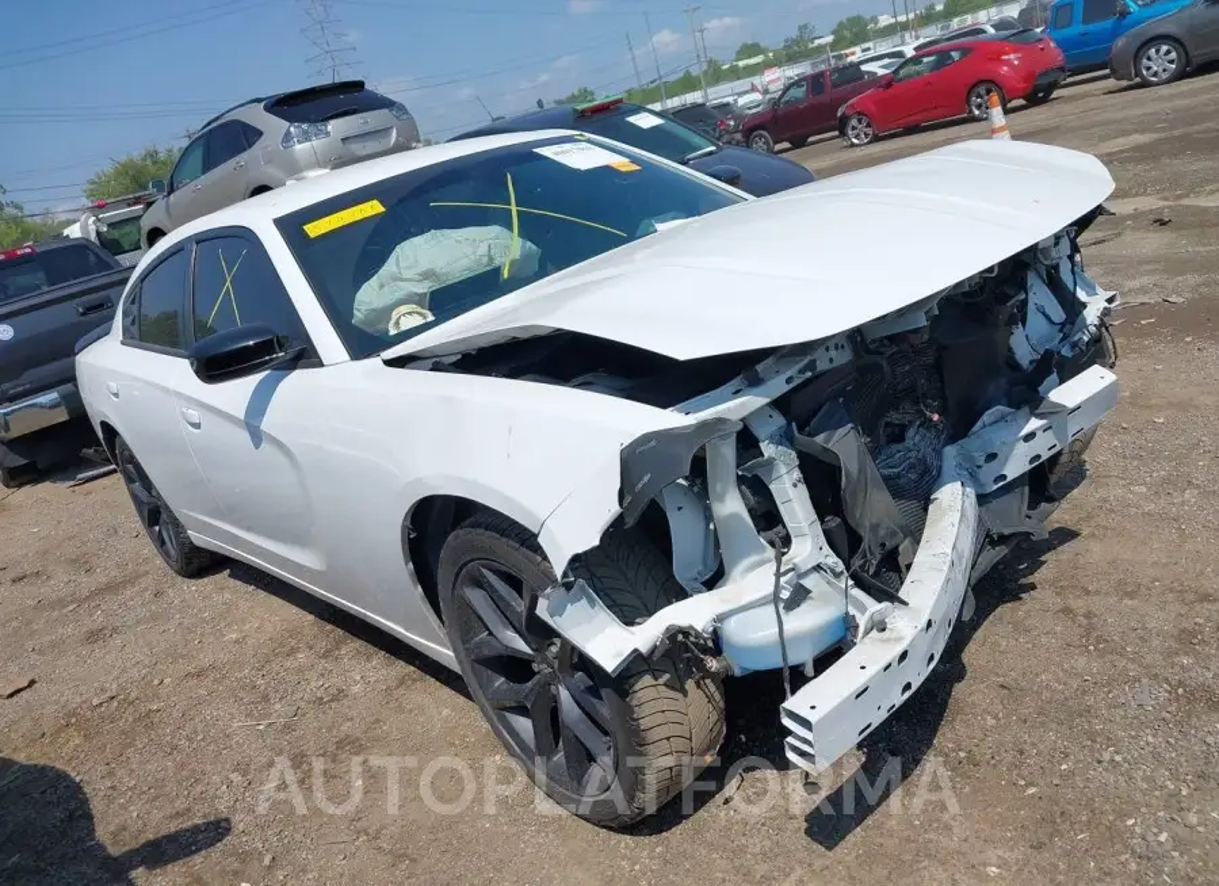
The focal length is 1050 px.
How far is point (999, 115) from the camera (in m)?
3.887
